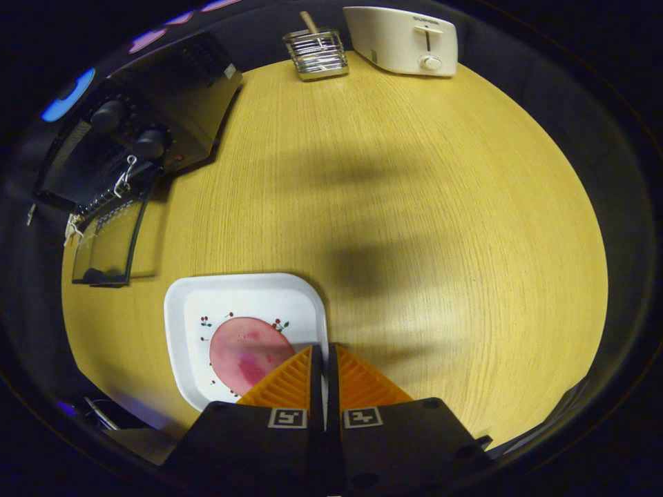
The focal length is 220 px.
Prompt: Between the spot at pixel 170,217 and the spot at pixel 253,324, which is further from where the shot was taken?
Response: The spot at pixel 170,217.

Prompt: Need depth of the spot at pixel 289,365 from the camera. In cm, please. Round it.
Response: 11cm.

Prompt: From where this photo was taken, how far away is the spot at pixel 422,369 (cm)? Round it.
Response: 15cm.

